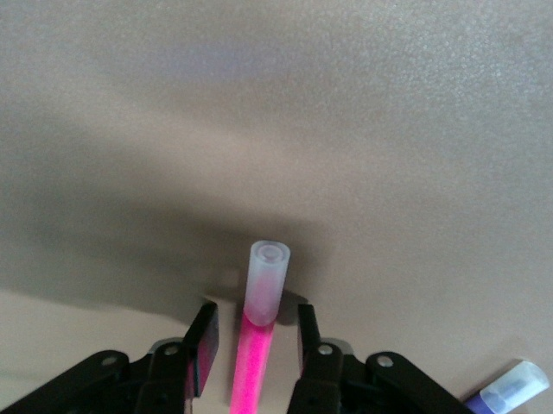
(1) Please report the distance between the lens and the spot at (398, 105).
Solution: 107mm
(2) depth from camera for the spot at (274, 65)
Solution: 99mm
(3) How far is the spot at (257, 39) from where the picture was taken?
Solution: 95mm
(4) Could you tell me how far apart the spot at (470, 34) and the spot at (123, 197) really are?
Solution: 124mm
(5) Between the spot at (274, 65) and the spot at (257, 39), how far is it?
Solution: 9mm
